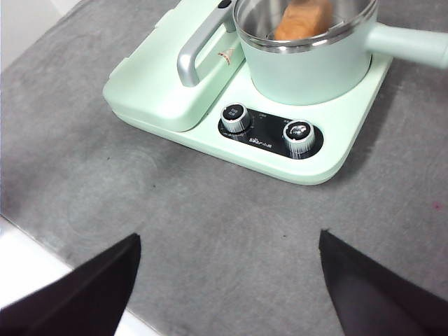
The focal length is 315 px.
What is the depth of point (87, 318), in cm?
8.5
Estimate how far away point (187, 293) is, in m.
0.354
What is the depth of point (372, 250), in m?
0.328
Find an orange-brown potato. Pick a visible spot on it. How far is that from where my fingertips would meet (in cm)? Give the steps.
Where the fingertips would meet: at (232, 242), depth: about 12.3 cm
Orange-brown potato: at (302, 21), depth: about 34.4 cm
Forward = object depth - fingertip depth = 34.4 - 12.3 = 22.1 cm
Right of the fingertips: about 7.8 cm
Down from the fingertips: about -18.8 cm
Distance = sqrt(forward^2 + right^2 + down^2) = sqrt(22.1^2 + 7.8^2 + (-18.8)^2) = 30.0 cm
